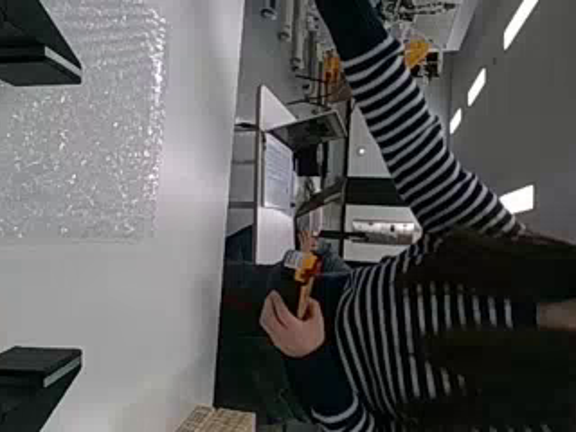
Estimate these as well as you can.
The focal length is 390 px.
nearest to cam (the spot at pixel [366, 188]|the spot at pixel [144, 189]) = spot at pixel [144, 189]
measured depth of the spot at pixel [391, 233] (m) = 7.69
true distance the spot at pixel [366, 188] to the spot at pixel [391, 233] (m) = 1.00
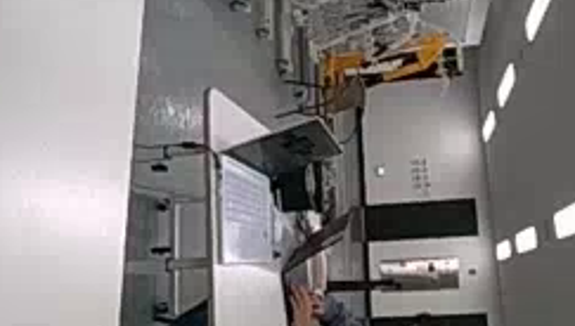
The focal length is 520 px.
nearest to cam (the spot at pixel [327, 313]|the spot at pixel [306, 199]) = spot at pixel [306, 199]
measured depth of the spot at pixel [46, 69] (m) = 0.47
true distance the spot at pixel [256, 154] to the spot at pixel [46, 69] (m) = 0.77
